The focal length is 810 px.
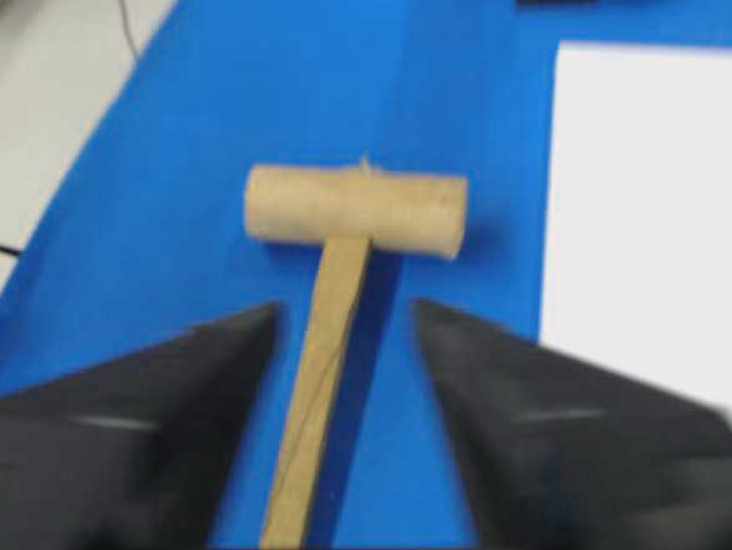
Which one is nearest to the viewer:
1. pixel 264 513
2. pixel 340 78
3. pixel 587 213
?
pixel 264 513

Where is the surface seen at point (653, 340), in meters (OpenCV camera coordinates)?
(0.140, 0.032, 0.397)

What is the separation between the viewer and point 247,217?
44.0cm

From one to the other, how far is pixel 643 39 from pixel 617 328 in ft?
0.811

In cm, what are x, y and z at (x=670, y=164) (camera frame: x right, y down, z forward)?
(17.7, -6.4, 47.7)

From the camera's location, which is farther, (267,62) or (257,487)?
(267,62)

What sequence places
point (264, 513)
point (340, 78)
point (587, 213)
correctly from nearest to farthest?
point (264, 513), point (587, 213), point (340, 78)

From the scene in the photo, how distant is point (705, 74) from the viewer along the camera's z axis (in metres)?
0.530

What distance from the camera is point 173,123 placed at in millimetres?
557

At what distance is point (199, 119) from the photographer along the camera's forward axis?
556 mm

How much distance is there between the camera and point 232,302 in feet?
1.452

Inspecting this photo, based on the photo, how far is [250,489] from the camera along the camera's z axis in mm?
364

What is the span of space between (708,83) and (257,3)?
342 mm

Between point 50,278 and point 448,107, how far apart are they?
27.0 centimetres

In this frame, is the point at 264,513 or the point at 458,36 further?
the point at 458,36

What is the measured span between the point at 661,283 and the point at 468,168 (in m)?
0.133

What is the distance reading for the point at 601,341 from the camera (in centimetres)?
40.0

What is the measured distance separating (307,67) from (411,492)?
33.3 centimetres

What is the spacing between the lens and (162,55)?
24.19 inches

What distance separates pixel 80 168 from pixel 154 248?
10.1cm

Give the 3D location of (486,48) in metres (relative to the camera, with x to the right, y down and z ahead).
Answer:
(0.084, -0.158, 0.568)

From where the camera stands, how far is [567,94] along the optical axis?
1.730 feet

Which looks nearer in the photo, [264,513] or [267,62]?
[264,513]
